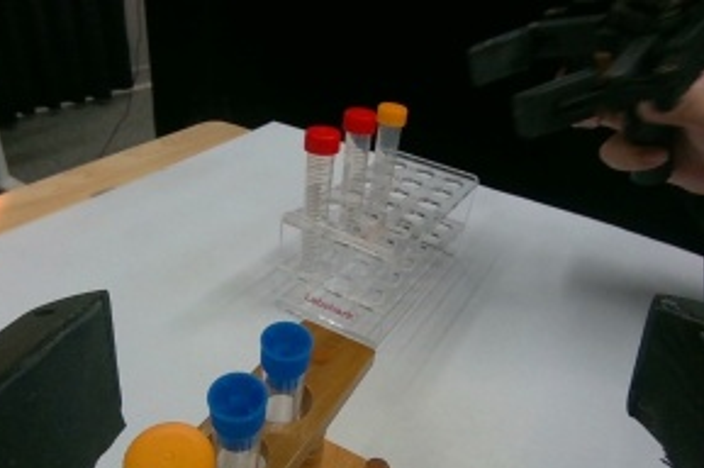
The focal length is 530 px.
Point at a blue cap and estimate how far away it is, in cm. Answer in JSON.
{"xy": [239, 388], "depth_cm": 14.7}
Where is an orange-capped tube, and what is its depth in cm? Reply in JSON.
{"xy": [171, 457], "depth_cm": 12.2}
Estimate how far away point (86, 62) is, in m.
2.310
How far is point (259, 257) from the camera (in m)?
0.424
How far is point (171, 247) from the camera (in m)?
0.421
